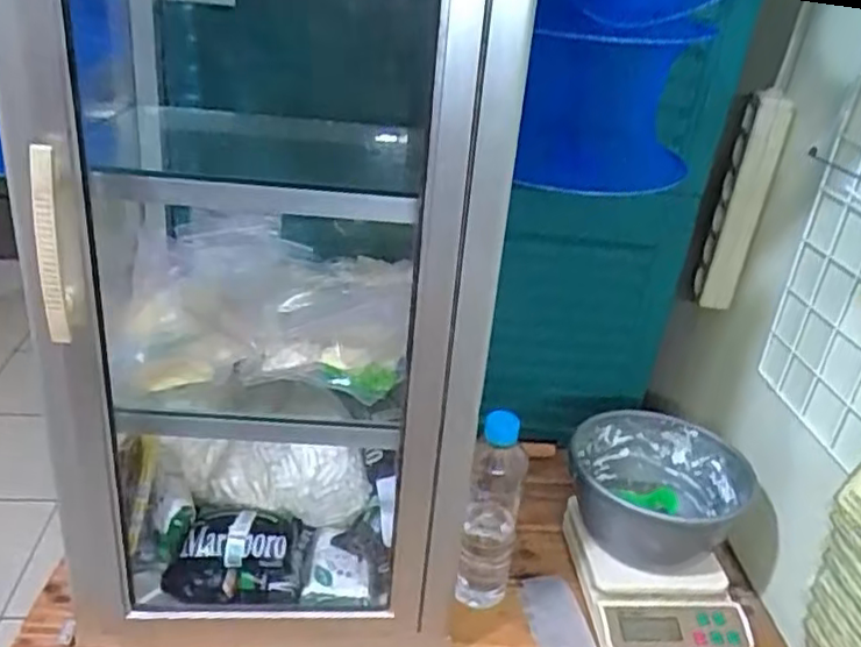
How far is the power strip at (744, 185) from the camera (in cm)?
88.2
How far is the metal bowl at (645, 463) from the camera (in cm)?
85.4
